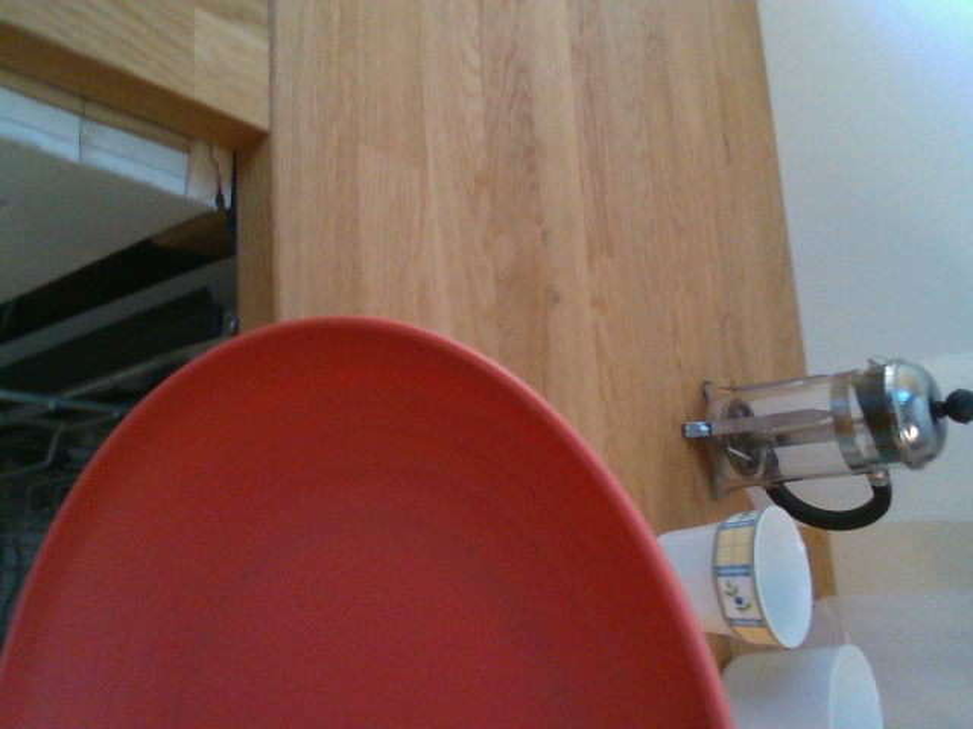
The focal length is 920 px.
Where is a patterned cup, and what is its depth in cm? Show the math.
Pixel: (741, 568)
Edge pixels: (726, 520), (759, 643)
Span in pixels = √((759 − 726)² + (643 − 520)²) = 127 px
Real span ≈ 7.1 cm
Depth = focal length × real span / span in pixels = 920 × 7.1 / 127 = 51.4 cm
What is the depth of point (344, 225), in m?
0.414
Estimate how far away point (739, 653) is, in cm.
65.3
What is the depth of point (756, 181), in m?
0.855
